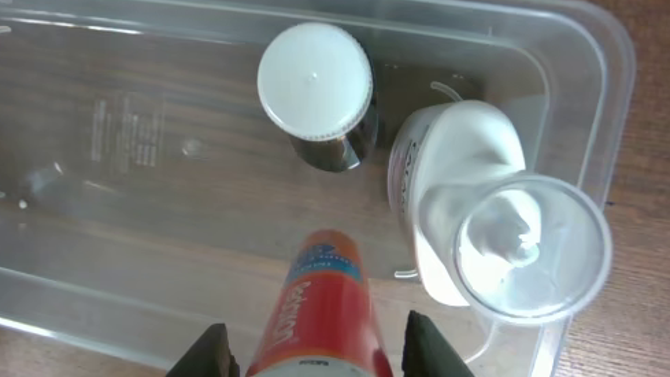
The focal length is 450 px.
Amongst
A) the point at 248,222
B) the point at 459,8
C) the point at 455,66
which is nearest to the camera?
the point at 459,8

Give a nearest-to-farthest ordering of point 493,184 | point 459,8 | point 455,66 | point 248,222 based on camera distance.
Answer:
1. point 493,184
2. point 459,8
3. point 455,66
4. point 248,222

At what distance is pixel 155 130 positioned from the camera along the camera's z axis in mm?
240

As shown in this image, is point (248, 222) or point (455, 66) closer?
point (455, 66)

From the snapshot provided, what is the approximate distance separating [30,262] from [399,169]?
23.5 cm

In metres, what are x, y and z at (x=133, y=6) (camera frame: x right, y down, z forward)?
(-0.108, -0.098, 0.227)

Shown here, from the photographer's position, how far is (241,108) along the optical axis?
0.23 meters

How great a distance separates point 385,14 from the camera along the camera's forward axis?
141 millimetres

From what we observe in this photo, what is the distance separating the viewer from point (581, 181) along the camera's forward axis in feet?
0.44

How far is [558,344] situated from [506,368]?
22 mm

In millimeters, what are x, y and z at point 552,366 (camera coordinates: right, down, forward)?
(65, 54, 141)

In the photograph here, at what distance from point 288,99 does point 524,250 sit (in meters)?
0.07

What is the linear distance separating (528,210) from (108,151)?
0.23 meters

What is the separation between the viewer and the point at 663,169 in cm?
22.3

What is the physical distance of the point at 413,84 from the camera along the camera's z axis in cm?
22.5

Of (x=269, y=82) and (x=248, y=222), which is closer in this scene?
(x=269, y=82)

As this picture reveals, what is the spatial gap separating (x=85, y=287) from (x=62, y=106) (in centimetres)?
11.0

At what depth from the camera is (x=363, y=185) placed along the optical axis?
0.772 feet

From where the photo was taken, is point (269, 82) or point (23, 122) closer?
point (269, 82)

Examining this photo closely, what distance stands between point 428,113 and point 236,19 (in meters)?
0.12

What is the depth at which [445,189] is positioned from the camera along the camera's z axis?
0.12 m

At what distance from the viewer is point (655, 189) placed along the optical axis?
22.4 centimetres

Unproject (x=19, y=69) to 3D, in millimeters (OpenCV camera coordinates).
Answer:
(-184, -70, 241)
